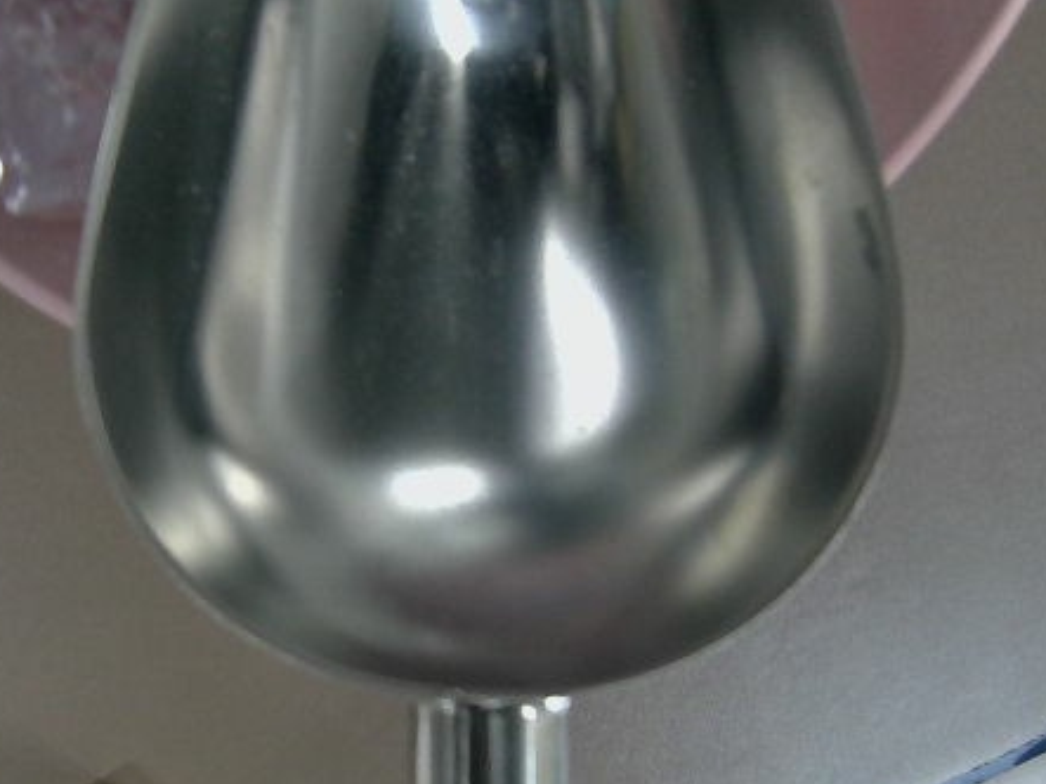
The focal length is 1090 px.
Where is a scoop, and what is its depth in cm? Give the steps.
Location: (487, 294)
Endpoints: (131, 505), (853, 505)
Apparent span = 853 - 131 = 722 px
True span ≈ 8.2 cm
Distance from the camera = focal length × true span / apparent span = 1090 × 8.2 / 722 = 12.4 cm
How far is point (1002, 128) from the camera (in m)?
0.285
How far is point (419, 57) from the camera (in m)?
0.115
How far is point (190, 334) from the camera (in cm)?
11.9
